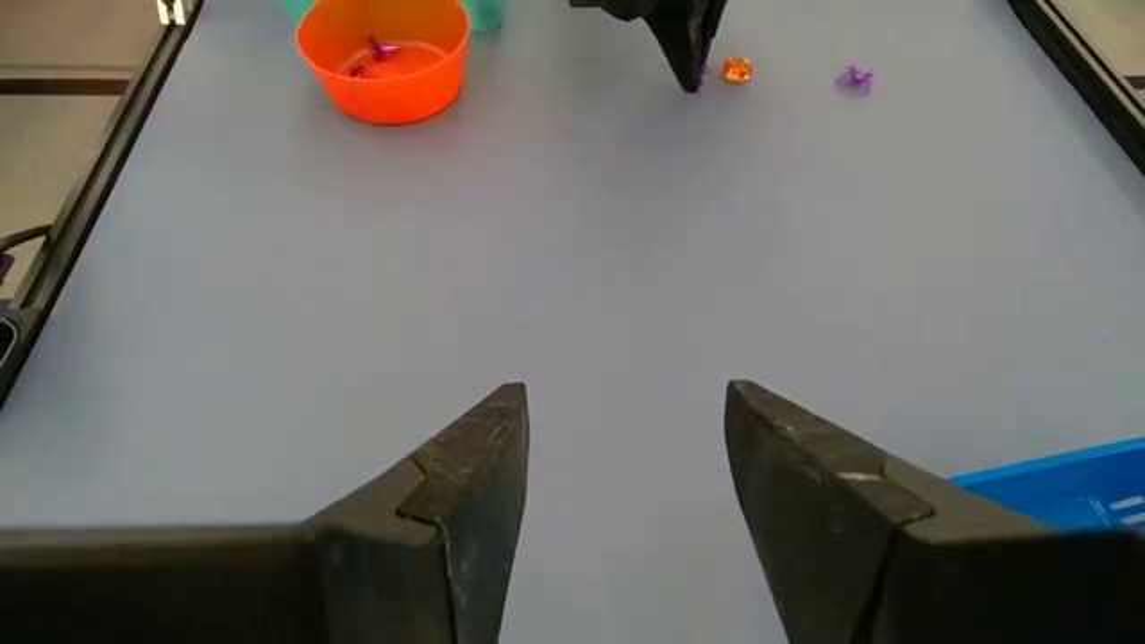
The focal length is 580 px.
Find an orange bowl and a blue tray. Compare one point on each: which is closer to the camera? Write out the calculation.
Orange bowl: at (403, 88), depth ≈ 38.0 cm
Blue tray: at (1076, 489), depth ≈ 26.9 cm
Comparison: 26.9 < 38.0
Answer: blue tray
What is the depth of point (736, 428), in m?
0.100
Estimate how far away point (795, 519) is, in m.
0.079
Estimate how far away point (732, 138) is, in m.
0.421
